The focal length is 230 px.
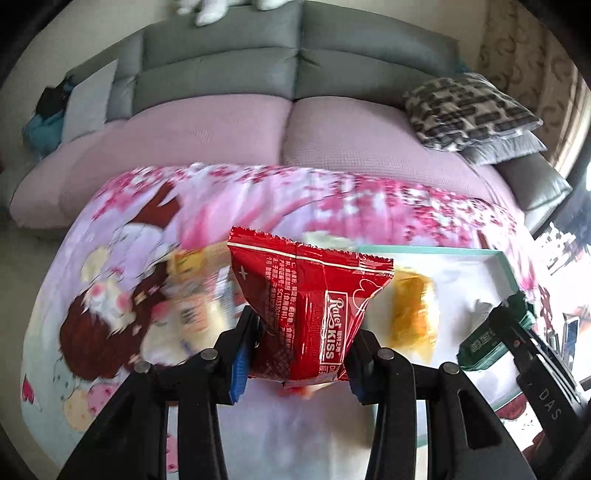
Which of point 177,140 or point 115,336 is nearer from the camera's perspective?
point 115,336

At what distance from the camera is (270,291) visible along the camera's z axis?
0.266 ft

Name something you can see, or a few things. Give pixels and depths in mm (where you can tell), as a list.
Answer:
- green-rimmed white tray (504,266)
- yellow packet (414,314): 190 mm
- red snack packet (307,307): 81 mm
- green packet (488,342)

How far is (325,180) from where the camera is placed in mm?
370

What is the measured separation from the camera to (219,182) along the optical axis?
0.344m

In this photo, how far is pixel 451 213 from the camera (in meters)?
0.346

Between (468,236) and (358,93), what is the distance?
0.701 metres

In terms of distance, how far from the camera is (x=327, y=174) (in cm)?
38.4

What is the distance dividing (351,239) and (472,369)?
212 mm

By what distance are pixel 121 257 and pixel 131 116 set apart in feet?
3.238

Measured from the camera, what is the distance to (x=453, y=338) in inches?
8.45

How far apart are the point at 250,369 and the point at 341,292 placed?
52 mm

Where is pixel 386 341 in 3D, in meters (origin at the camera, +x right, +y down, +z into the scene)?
(0.091, 0.086, 0.200)

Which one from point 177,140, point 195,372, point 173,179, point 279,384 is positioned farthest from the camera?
point 177,140

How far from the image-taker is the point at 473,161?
1.481 ft

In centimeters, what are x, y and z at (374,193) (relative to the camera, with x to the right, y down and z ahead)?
(13.1, -10.0, 34.9)

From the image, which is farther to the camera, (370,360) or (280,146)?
(280,146)

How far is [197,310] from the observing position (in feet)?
0.582
